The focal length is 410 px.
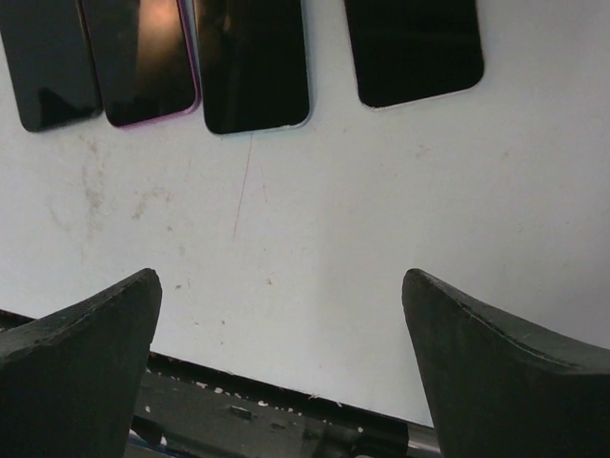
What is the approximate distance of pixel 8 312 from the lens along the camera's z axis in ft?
1.045

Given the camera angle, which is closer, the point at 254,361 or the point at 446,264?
the point at 446,264

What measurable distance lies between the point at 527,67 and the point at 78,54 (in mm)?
284

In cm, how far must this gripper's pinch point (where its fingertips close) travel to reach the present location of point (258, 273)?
12.7

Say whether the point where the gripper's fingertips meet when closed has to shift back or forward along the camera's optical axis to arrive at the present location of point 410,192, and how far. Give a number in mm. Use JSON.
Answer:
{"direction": "forward", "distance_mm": 101}

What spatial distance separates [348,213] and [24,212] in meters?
0.248

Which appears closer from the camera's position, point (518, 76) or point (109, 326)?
point (109, 326)

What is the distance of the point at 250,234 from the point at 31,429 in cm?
20.3

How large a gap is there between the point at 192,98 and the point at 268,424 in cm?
22.5

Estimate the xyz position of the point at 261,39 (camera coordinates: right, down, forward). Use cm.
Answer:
(-2.7, -11.6, 24.9)

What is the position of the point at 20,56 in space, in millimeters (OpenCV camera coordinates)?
(-206, -125, 283)

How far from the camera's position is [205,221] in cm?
27.6

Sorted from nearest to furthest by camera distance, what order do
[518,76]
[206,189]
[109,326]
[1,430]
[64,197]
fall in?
[1,430]
[109,326]
[518,76]
[206,189]
[64,197]

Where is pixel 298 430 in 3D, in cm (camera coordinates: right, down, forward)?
(-0.5, 13.7, 27.8)

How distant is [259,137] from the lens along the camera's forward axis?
0.864 feet

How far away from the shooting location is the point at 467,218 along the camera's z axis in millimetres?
246

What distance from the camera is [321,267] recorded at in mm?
266

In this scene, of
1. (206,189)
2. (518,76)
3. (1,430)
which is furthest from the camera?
(206,189)

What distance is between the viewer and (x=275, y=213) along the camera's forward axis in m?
0.267

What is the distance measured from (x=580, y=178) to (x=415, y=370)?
0.146 metres

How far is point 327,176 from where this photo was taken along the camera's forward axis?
0.848 feet

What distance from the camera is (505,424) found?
3.27 inches

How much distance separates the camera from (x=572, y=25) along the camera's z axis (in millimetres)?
226

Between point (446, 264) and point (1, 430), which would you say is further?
point (446, 264)

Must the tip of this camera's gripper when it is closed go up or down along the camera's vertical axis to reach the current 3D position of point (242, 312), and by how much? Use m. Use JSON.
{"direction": "down", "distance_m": 0.039}

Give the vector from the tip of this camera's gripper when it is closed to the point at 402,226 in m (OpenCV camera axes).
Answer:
(0.068, -0.020, 0.104)
